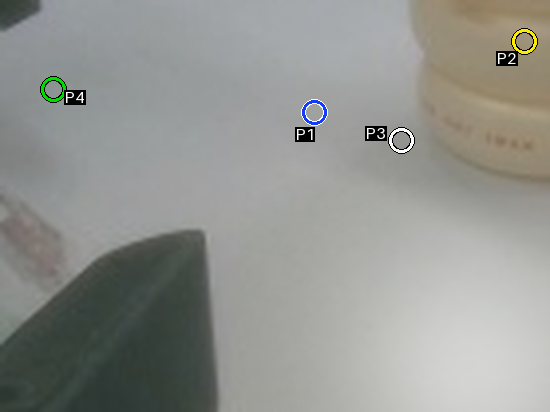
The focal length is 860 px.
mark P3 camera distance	34 cm
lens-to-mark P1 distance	37 cm
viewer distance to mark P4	42 cm
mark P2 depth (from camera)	27 cm
